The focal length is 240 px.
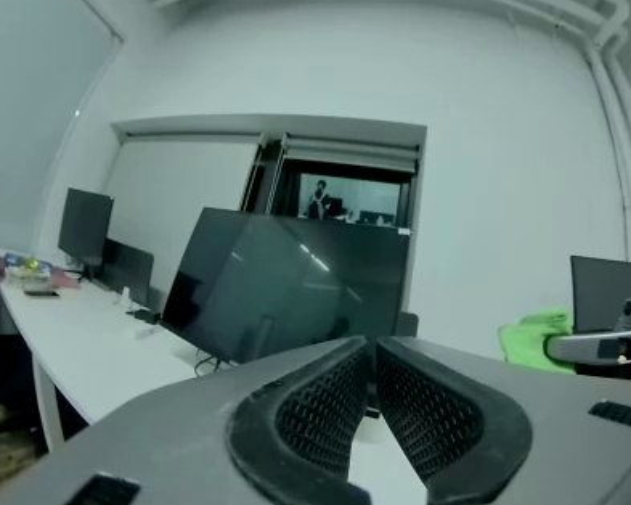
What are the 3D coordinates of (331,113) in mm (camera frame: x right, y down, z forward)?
(54, -623, 985)

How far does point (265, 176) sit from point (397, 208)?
732mm

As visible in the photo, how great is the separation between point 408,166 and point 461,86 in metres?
0.486

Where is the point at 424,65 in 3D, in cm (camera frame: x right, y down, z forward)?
(51.0, -93.1, 90.5)

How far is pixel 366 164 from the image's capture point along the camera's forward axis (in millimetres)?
1130

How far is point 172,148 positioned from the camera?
4.623ft

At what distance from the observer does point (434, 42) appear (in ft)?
2.974

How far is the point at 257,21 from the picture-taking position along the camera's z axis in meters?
1.242

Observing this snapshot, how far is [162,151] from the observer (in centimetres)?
143.1

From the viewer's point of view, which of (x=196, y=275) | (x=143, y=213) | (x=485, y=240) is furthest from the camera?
(x=143, y=213)

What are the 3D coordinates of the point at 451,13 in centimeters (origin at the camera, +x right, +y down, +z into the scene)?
(76.8, -146.1, 89.9)

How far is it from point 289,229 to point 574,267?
2.347ft

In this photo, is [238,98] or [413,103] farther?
[238,98]

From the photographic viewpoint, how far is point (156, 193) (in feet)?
4.553

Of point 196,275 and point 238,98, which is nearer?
point 196,275

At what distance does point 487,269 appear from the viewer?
757 millimetres

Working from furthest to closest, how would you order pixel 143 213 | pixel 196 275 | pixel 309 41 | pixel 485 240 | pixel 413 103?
pixel 143 213 > pixel 309 41 > pixel 413 103 > pixel 485 240 > pixel 196 275

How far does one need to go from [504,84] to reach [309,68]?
3.375ft

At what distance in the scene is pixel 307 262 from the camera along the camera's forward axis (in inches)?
21.16

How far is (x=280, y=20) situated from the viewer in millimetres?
1193

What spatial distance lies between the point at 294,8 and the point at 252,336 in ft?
6.278

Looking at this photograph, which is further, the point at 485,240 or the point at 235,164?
the point at 235,164

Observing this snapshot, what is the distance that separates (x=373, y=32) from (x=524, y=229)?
1303 millimetres
